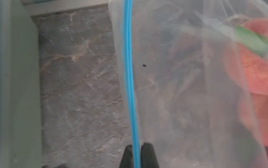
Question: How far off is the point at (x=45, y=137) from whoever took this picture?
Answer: approx. 10.7 inches

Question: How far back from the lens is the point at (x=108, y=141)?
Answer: approx. 10.7 inches

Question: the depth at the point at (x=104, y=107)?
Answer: approx. 11.0 inches

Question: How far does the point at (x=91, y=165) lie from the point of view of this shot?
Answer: approx. 10.5 inches

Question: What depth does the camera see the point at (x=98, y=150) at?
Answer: approx. 10.6 inches

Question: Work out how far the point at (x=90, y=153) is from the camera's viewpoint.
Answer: approx. 10.6 inches

